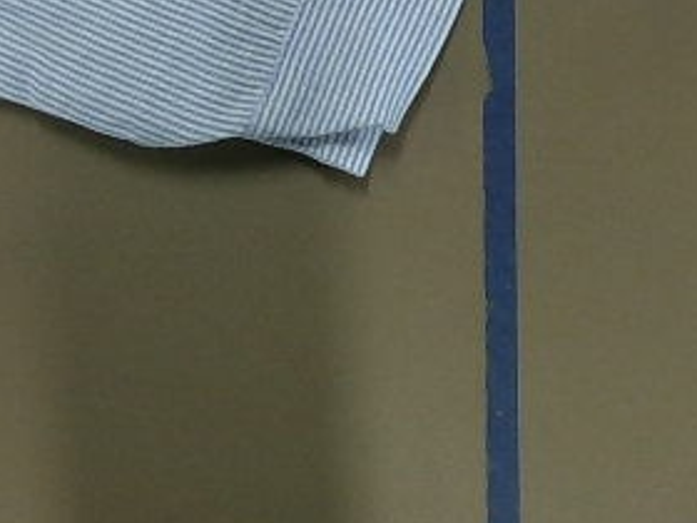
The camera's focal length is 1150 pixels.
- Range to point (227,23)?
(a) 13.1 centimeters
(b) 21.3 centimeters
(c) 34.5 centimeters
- (c) 34.5 centimeters
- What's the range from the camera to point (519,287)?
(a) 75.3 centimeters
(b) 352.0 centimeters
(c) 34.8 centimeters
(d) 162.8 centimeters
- (c) 34.8 centimeters
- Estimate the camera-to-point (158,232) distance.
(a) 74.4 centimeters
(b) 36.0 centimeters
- (b) 36.0 centimeters
